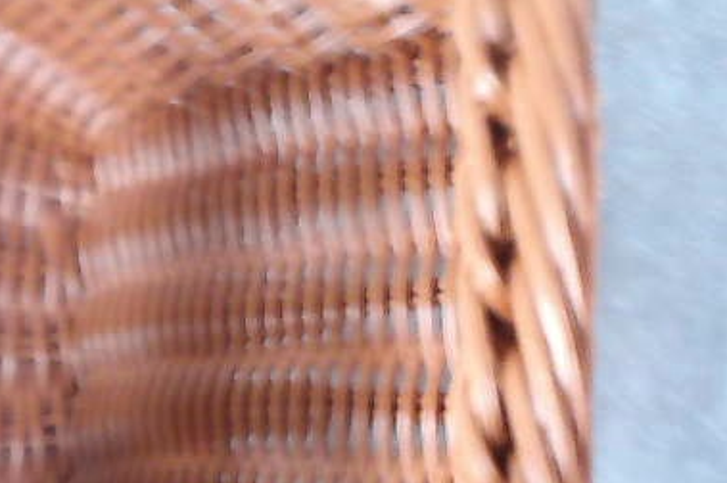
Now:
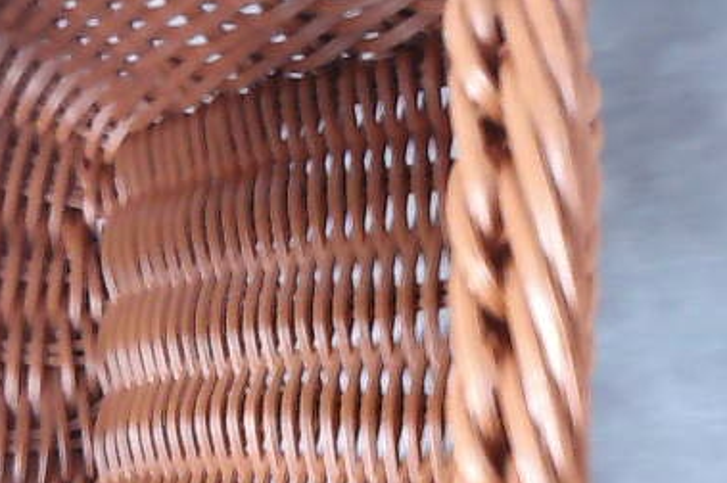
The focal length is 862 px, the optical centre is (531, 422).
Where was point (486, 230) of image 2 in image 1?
moved
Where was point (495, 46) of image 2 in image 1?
moved
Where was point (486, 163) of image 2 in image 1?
moved
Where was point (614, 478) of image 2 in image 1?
out of view
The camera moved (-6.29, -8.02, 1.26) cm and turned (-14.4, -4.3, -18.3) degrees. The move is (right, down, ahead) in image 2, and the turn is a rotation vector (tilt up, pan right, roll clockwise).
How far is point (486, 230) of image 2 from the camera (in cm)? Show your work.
Same point in image 1: it moved, so can't triangulate
Depth by eye ~ 9.3 cm
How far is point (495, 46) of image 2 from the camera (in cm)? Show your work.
Same point in image 1: it moved, so can't triangulate
Depth by eye ~ 9.4 cm
